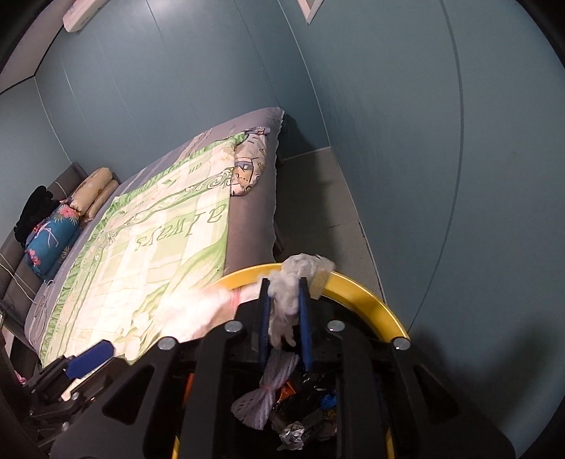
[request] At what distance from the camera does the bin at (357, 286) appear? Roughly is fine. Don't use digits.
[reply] nineteen centimetres
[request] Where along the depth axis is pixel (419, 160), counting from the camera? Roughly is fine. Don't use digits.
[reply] twenty-three centimetres
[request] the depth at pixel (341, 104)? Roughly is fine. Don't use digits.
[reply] sixty-two centimetres
